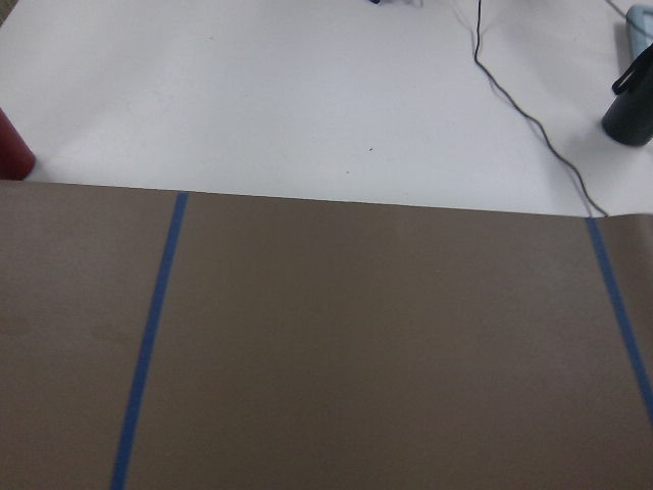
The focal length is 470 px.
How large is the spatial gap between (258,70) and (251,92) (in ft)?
0.132

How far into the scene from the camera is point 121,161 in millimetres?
519

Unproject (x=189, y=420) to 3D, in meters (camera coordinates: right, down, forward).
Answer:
(-0.103, 0.129, 0.354)

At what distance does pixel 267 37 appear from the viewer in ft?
2.095

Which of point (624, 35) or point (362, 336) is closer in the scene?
point (362, 336)

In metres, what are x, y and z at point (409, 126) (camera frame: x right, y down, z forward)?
(0.099, -0.146, 0.571)

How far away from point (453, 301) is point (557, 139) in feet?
0.953

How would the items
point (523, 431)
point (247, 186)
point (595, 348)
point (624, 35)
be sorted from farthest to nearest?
point (624, 35), point (247, 186), point (595, 348), point (523, 431)

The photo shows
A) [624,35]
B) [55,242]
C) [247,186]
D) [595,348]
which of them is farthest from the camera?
[624,35]

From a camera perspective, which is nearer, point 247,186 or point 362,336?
point 362,336

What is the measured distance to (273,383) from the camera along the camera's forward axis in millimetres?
371

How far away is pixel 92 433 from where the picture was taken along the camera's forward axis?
346mm

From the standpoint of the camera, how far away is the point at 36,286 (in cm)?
40.3

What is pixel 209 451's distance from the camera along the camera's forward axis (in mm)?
344

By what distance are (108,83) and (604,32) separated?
0.687 meters

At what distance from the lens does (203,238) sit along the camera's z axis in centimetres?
43.6

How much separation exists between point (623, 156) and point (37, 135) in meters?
0.680

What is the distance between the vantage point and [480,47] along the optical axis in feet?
2.142

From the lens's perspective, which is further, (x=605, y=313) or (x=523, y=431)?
(x=605, y=313)

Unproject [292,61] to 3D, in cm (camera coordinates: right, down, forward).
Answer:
(-4.5, -24.2, 61.7)

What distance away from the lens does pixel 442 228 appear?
456mm

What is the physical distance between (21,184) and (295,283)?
28.6 cm

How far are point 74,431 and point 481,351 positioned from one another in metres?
0.319
